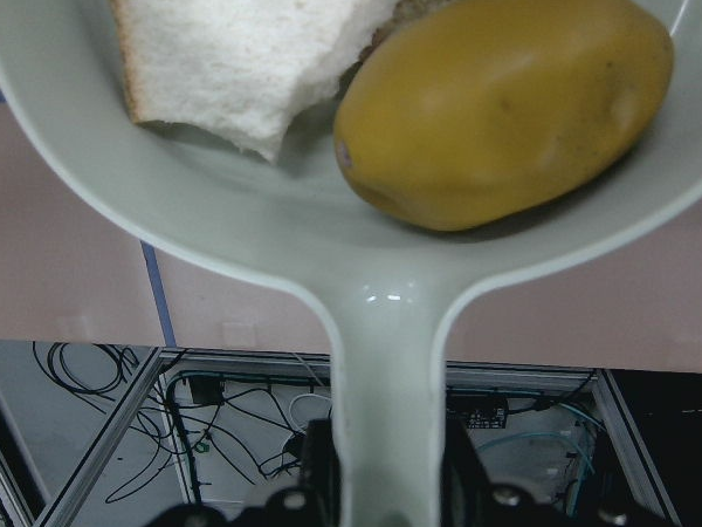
What's the depth of the surface at [93, 469] in this frame? Use millimetres.
1109 mm
does the surface at [439, 476] exceed 60 mm in distance from the camera
(yes/no)
Yes
From where the camera stands, is the surface at [640, 68] or the surface at [246, 104] closer?
The surface at [640, 68]
